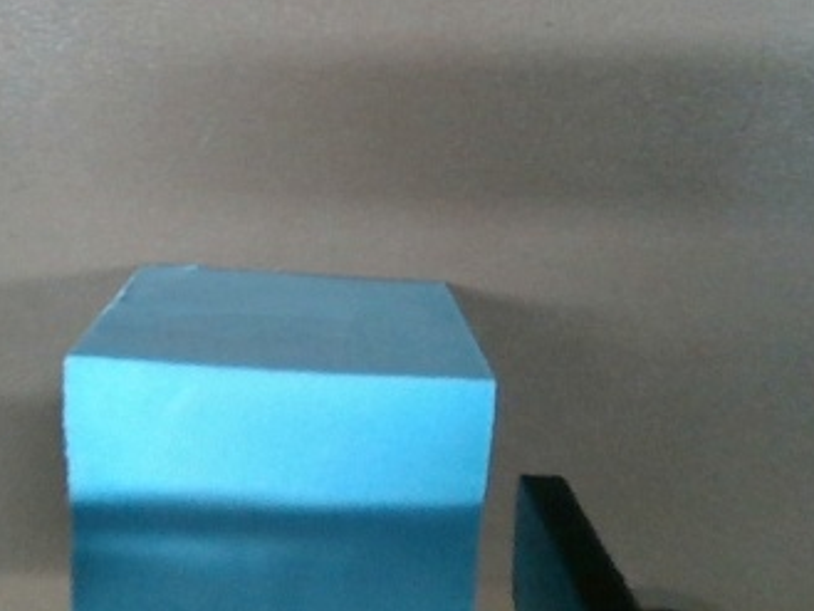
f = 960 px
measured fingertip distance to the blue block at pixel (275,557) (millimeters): 35
